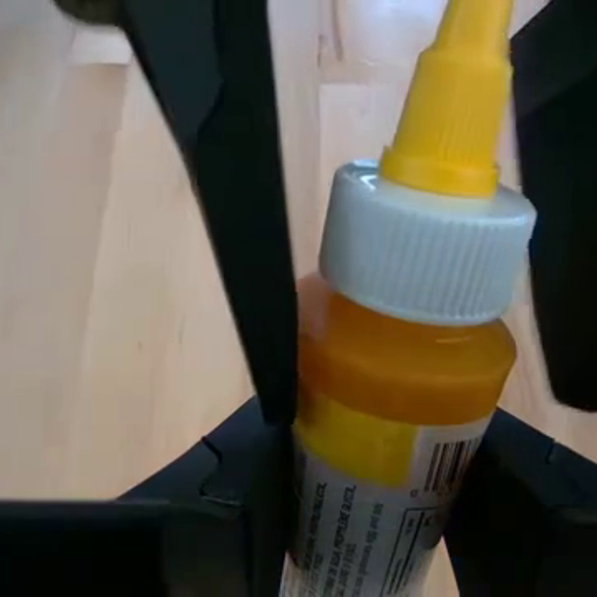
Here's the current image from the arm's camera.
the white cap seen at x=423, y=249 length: 2.5 cm
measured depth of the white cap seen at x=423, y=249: 6.2 cm
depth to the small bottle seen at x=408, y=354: 6.6 cm
